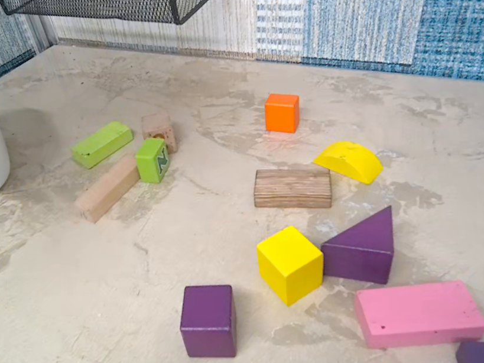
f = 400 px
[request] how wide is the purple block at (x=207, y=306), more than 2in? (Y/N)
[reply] N
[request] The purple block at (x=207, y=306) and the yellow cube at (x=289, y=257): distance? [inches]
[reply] Around 2.4in
